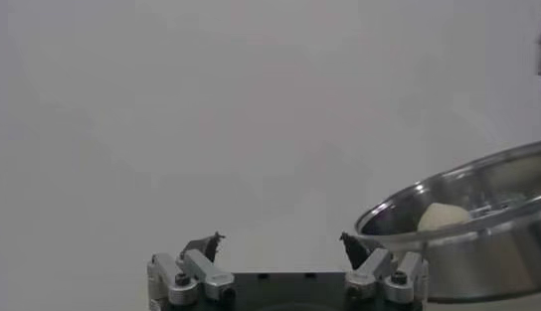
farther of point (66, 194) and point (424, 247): Point (66, 194).
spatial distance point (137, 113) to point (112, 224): 21.3cm.
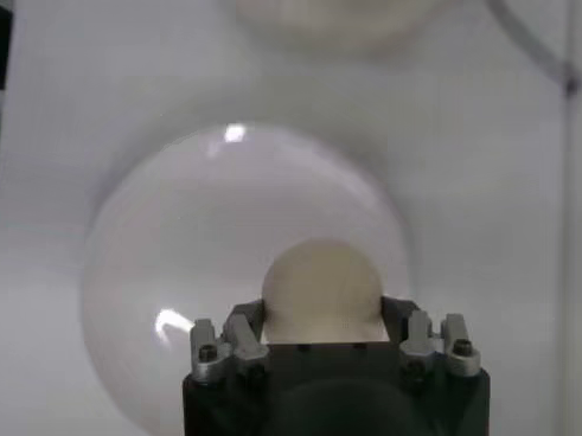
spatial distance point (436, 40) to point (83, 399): 51.1cm.
